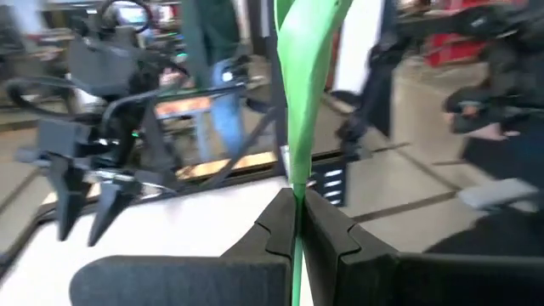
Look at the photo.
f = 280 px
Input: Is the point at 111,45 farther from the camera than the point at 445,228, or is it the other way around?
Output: The point at 445,228
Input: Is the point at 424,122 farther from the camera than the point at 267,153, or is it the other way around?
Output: The point at 424,122
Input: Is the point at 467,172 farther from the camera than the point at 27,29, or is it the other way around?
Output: The point at 27,29
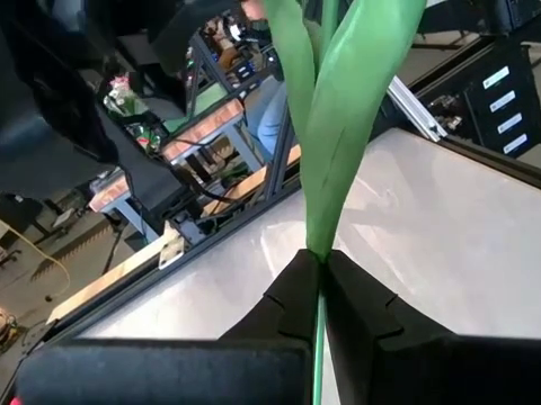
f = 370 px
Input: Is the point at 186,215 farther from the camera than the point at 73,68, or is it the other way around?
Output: The point at 186,215
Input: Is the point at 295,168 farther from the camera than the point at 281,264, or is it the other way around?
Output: The point at 295,168
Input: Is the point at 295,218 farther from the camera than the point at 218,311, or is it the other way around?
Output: The point at 295,218
